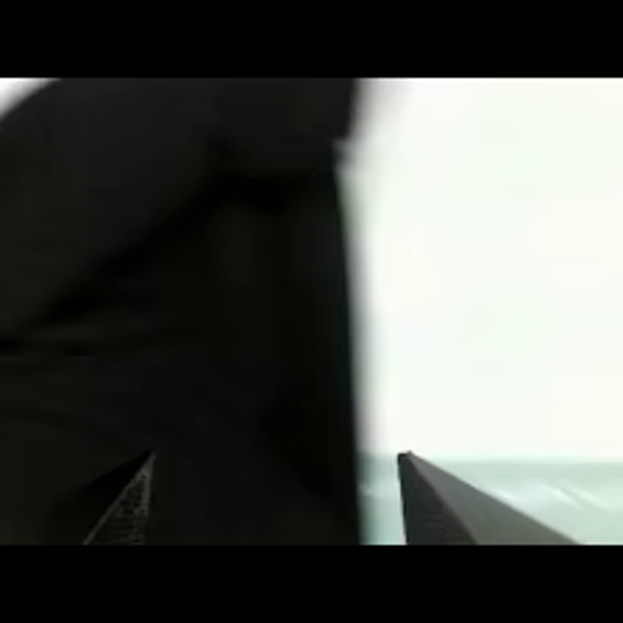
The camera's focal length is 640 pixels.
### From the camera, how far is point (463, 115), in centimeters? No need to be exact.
28 centimeters

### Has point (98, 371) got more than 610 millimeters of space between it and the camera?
no

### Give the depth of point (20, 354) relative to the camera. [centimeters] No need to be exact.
36 centimeters

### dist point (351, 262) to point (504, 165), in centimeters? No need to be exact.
8 centimeters

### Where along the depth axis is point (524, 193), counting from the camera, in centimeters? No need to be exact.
27 centimeters

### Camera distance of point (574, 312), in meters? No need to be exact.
0.27 meters

